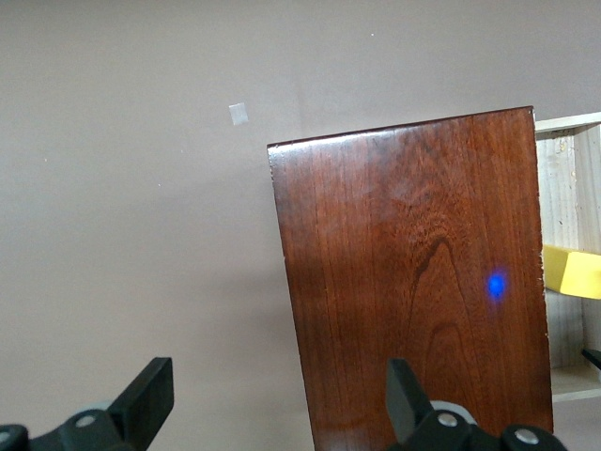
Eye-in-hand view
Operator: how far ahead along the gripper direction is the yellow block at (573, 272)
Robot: Something like 0.235 m.
